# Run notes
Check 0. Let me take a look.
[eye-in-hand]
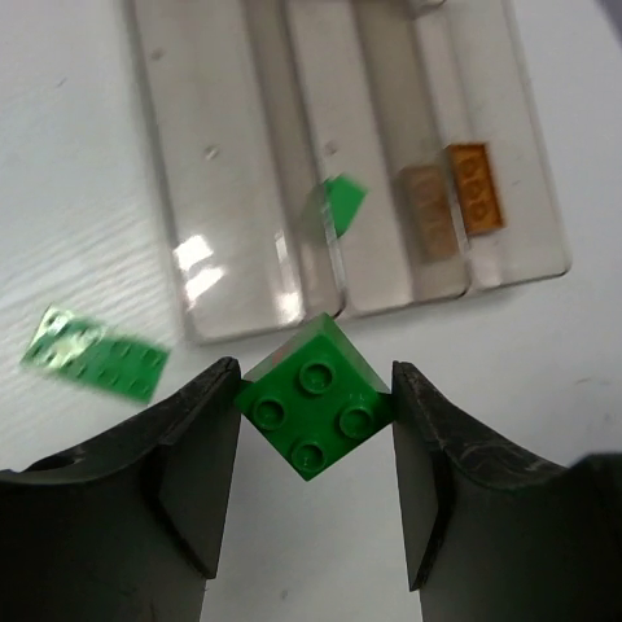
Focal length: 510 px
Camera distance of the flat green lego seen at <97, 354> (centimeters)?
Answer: In camera coordinates, the flat green lego seen at <97, 354> has a depth of 26.4 cm.
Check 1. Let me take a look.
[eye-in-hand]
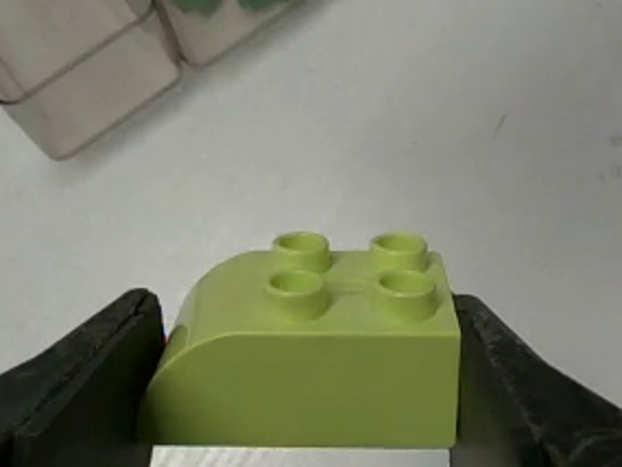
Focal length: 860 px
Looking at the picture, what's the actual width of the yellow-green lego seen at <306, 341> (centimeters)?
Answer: To grasp the yellow-green lego seen at <306, 341>, the gripper must open about 4.2 cm.
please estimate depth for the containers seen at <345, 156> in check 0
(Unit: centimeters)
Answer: The image puts the containers seen at <345, 156> in check 0 at a depth of 33.6 cm.
